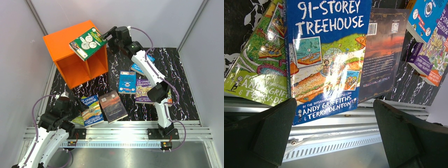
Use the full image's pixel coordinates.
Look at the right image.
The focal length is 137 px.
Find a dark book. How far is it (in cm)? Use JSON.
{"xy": [381, 52], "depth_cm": 31.5}
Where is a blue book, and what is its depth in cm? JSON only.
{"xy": [329, 59], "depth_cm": 21.0}
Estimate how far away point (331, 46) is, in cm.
20.5
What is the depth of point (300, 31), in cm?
17.3
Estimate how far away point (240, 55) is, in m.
0.17
